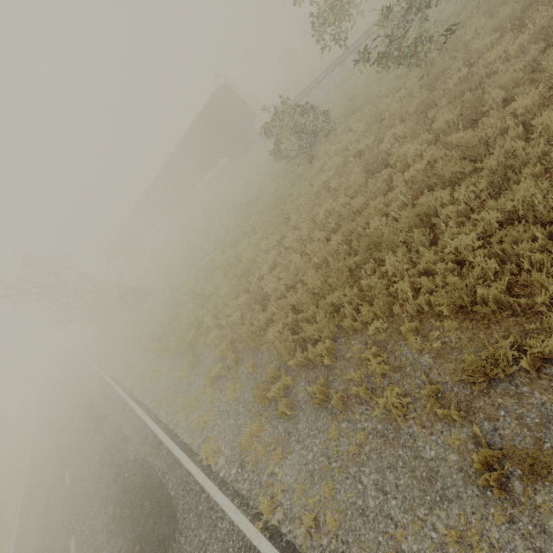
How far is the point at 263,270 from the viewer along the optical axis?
9.55 meters

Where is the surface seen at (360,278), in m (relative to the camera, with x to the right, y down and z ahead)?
(1.99, 0.05, 6.52)

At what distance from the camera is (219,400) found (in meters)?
7.48

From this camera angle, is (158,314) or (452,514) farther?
(158,314)

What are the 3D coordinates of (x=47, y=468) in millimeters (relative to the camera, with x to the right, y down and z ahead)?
(-12296, 10305, 14820)

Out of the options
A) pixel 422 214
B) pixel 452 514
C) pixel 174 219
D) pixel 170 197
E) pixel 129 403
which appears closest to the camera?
pixel 452 514

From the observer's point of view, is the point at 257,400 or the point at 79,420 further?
the point at 79,420

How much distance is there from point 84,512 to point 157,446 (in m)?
3.77

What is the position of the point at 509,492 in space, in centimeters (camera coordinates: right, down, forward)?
(242, 225, 288)

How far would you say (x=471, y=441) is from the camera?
3.32 metres

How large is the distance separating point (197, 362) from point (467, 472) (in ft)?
27.1

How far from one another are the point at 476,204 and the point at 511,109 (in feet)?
8.17

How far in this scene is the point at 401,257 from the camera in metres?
5.54

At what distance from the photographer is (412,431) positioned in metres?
3.82

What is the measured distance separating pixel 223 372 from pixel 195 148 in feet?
81.8

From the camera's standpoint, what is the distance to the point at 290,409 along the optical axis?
215 inches

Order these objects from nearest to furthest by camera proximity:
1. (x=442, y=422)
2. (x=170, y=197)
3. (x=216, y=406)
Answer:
(x=442, y=422) → (x=216, y=406) → (x=170, y=197)

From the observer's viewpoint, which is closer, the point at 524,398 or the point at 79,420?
the point at 524,398

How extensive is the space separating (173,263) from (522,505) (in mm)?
22415

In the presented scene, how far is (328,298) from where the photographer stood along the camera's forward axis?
618 cm

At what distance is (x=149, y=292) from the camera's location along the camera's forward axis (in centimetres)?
2216

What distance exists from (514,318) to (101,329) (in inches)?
1279
